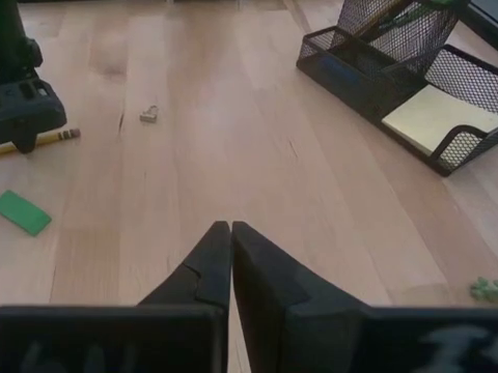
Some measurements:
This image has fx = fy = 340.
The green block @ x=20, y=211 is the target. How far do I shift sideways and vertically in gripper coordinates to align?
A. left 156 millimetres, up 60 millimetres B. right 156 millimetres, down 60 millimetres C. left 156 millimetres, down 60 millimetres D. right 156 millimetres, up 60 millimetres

C.

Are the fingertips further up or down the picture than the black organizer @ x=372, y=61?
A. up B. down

B.

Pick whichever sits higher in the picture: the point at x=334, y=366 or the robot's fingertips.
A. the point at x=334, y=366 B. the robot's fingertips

B.

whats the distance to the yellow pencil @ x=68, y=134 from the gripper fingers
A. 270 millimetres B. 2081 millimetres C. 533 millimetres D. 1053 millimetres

A.

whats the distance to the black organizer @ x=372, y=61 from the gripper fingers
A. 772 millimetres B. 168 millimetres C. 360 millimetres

C.

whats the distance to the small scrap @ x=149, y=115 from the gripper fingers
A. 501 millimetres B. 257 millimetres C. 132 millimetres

B.

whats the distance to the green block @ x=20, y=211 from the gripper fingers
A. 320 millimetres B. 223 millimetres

B.

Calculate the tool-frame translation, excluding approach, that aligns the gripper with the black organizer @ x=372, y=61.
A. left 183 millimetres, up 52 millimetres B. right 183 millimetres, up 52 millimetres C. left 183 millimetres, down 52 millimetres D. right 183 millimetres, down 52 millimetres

B.

